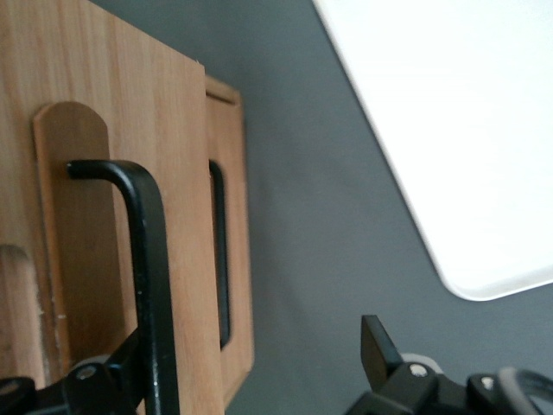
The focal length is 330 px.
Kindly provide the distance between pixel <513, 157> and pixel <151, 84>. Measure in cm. 32.8 centimeters.
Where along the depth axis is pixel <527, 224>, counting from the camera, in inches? 12.7 inches.
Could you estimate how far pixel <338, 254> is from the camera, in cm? 38.7 centimeters.
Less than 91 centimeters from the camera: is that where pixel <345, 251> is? Yep.
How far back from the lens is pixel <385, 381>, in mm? 99 millimeters.
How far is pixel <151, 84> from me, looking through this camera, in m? 0.177 meters.
